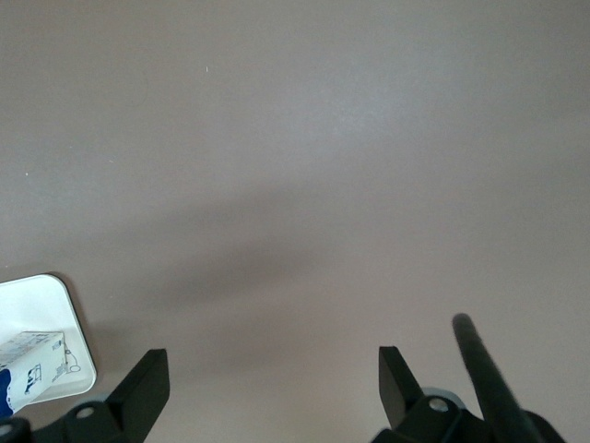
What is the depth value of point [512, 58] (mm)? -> Estimated at 519 millimeters.
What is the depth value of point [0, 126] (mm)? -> Estimated at 538 millimeters.
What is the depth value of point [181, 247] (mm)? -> Estimated at 574 millimeters.
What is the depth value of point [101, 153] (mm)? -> Estimated at 546 millimeters.
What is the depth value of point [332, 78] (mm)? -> Estimated at 525 millimeters.
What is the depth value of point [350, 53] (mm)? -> Estimated at 518 millimeters.
